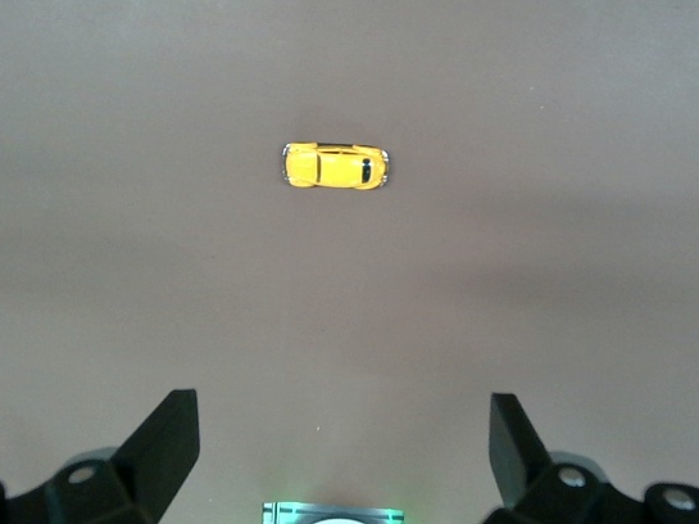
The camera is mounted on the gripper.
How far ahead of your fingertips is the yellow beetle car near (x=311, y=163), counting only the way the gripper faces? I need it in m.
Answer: 0.362 m.
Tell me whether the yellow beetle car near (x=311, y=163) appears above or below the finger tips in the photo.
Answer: Above.
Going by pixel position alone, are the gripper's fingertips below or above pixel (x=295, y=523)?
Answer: Above.
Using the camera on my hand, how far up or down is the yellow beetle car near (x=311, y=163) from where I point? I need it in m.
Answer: Up 0.080 m.
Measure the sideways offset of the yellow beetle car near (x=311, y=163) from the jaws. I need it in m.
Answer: Left 0.059 m.
